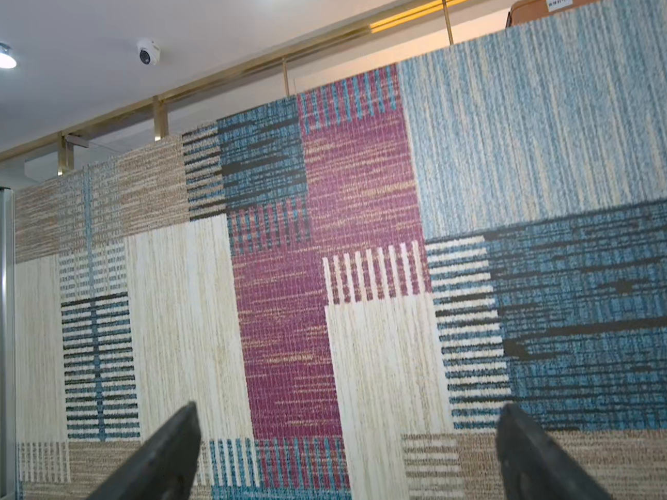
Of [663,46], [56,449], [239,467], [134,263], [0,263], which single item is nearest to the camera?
[663,46]

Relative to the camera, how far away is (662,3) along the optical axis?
1.120ft

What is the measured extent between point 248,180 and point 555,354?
43.3cm

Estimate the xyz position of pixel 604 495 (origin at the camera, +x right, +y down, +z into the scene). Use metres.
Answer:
(0.050, 0.042, 0.064)

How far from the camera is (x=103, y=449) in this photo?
600 mm

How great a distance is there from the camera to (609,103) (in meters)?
0.358

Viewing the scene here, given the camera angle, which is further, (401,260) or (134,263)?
(134,263)

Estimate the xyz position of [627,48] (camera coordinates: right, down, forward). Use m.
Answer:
(0.320, -0.205, 0.351)

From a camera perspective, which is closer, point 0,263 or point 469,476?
point 469,476

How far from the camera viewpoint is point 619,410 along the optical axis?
362 millimetres

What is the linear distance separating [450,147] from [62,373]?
714 millimetres

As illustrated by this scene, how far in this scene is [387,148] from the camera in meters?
0.433

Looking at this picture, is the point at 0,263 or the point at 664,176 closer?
the point at 664,176

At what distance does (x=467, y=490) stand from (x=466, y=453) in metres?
0.040

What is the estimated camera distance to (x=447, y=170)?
41.1 centimetres

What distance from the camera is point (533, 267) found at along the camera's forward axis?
1.261 ft

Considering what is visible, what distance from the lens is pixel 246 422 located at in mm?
510

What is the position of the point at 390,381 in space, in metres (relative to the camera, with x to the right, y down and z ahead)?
(0.072, 0.152, 0.441)

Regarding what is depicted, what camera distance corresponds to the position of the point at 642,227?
0.351 m

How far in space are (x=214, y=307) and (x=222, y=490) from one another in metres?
0.244

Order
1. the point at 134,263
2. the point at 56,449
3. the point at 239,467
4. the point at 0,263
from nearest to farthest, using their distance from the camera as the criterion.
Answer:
the point at 239,467 < the point at 134,263 < the point at 56,449 < the point at 0,263

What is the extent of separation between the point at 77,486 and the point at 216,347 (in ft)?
1.163

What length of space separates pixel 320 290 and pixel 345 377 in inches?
4.27
